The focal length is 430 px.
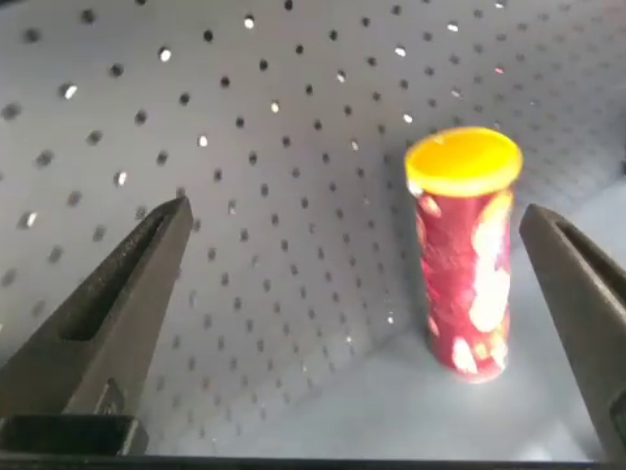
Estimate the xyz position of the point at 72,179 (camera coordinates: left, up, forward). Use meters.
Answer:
(0.120, 0.028, 0.214)

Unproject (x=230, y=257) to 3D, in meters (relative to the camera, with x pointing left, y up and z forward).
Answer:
(0.055, -0.015, 0.285)

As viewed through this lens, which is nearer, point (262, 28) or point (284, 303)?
point (262, 28)

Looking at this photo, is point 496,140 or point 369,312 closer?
point 496,140

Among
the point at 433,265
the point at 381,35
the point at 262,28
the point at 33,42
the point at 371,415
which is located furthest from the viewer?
the point at 371,415

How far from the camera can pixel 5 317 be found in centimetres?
22.6

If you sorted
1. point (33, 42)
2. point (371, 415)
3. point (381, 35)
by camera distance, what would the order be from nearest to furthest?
point (33, 42)
point (381, 35)
point (371, 415)

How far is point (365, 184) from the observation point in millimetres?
321

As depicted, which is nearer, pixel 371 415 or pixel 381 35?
pixel 381 35

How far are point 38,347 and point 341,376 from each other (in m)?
0.355

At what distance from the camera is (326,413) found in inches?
14.87

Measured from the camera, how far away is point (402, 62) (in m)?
0.288

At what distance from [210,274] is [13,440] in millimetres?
222

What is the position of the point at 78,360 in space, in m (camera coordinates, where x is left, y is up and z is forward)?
(0.041, -0.022, 0.075)

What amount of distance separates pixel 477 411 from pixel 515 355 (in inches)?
2.81

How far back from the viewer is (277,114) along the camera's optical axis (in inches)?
10.12

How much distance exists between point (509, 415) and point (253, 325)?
22.6 centimetres

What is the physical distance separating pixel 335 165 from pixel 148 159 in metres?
0.124

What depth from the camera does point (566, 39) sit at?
366 millimetres

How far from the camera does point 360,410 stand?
37.5 centimetres

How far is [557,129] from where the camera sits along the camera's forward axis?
1.381 ft

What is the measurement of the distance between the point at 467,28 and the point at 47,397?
33.1 centimetres

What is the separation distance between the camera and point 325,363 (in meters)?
0.387
